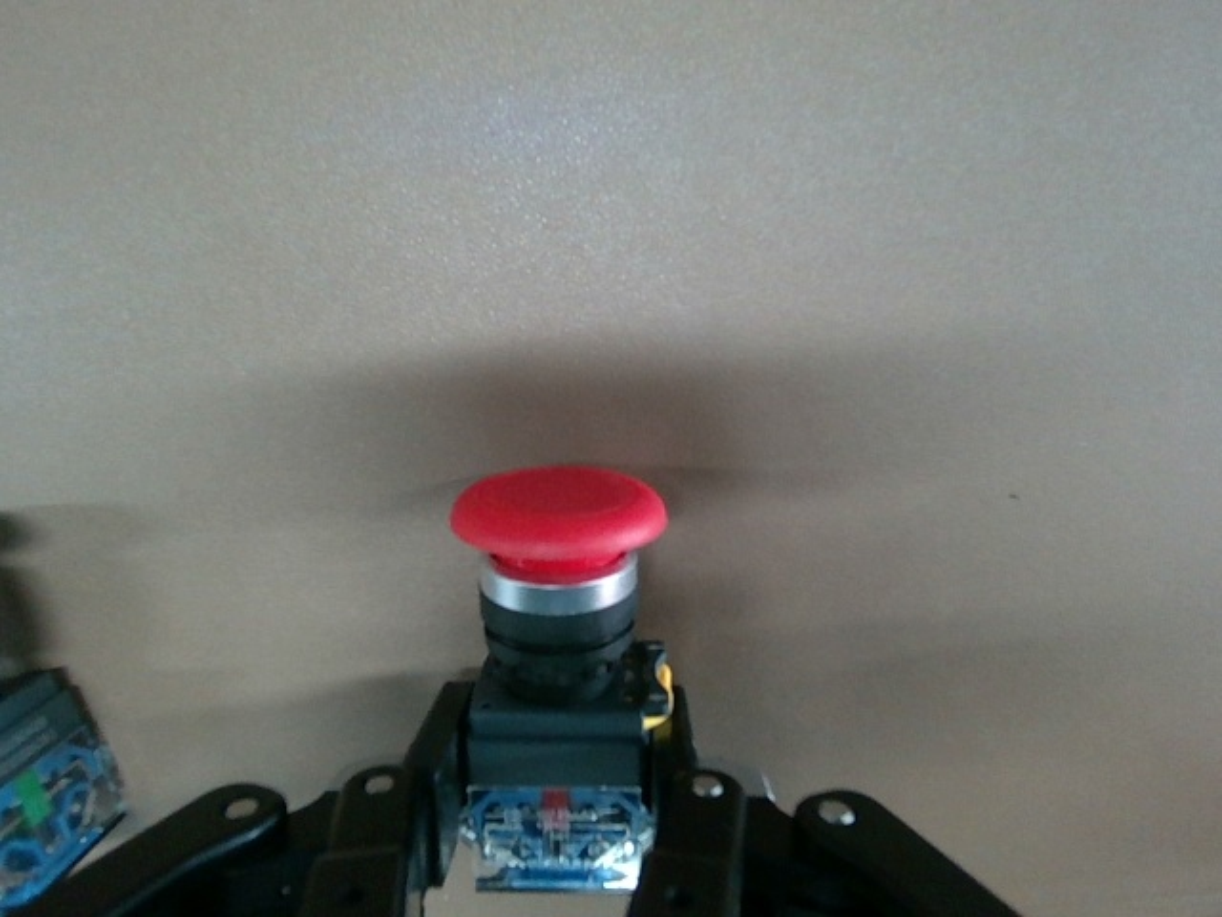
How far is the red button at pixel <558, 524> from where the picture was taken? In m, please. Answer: 0.130 m.
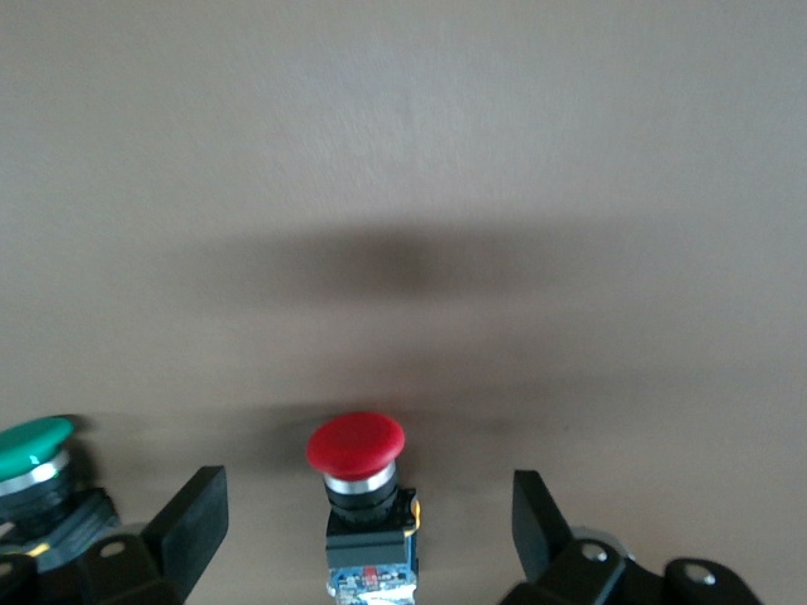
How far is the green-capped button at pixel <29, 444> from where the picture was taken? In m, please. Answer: 0.195 m.
